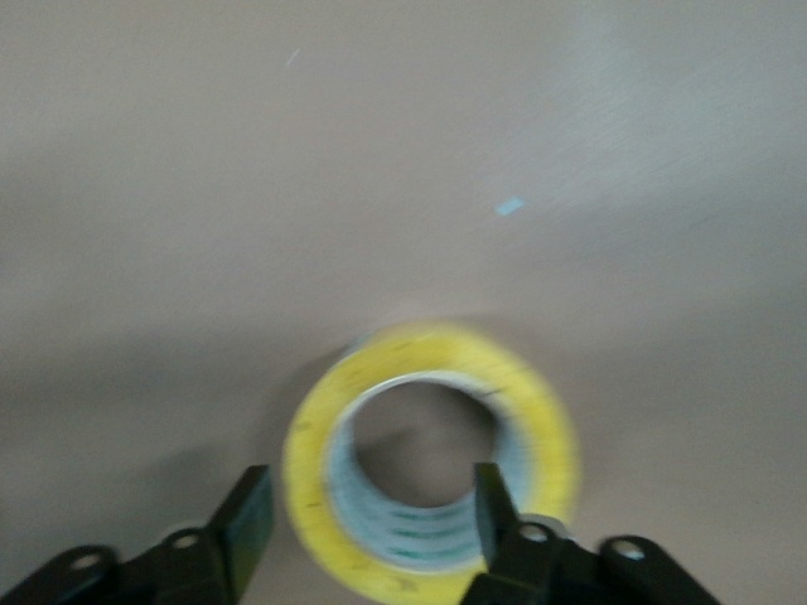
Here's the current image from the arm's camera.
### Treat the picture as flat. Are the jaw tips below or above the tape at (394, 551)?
above

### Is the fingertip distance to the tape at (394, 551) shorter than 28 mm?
no

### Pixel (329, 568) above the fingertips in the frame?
no

